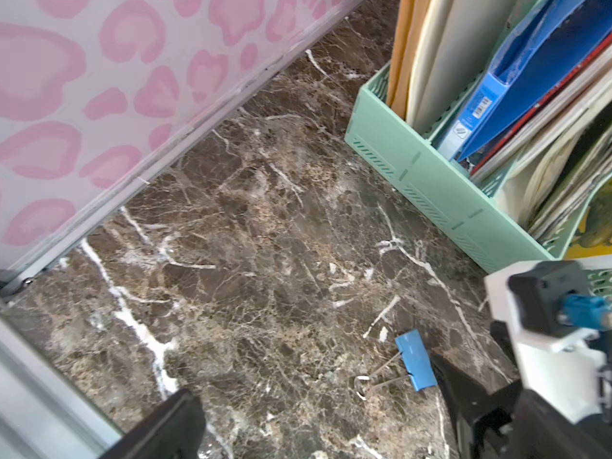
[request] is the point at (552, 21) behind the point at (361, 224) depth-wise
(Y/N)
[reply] N
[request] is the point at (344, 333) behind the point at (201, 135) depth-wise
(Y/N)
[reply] N
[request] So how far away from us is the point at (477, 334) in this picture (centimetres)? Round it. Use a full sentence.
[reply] The range from the camera to the point at (477, 334) is 33 centimeters.
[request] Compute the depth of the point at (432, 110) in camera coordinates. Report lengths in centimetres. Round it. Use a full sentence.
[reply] The scene depth at the point at (432, 110) is 36 centimeters.
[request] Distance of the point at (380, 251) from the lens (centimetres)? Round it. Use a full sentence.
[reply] Along the camera's viewing axis, the point at (380, 251) is 36 centimeters out.
